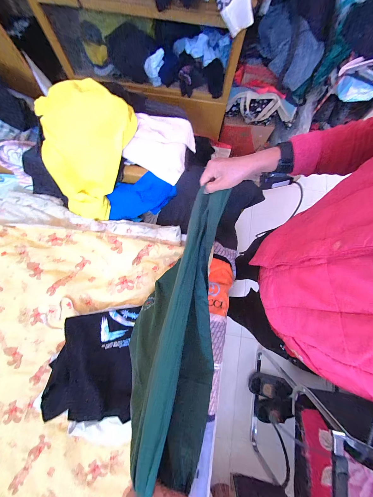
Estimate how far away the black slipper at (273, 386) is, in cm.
115.2
